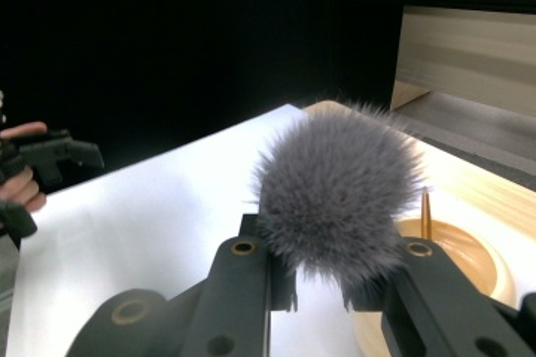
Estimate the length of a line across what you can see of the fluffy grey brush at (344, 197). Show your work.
Real size: about 3.5 cm
Edges: (259, 197), (414, 197)
Size in the image = 414 - 259 = 155 px
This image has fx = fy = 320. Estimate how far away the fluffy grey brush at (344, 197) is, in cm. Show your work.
Distance from the camera = focal length * real size / size in the image = 320 * 3.5 / 155 = 7.2 cm
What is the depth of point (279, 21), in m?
1.111
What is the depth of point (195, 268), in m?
0.363
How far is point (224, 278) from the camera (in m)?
0.065
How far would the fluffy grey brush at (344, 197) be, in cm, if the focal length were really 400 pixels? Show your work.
Distance from the camera = focal length * real size / size in the image = 400 * 3.5 / 155 = 9.0 cm
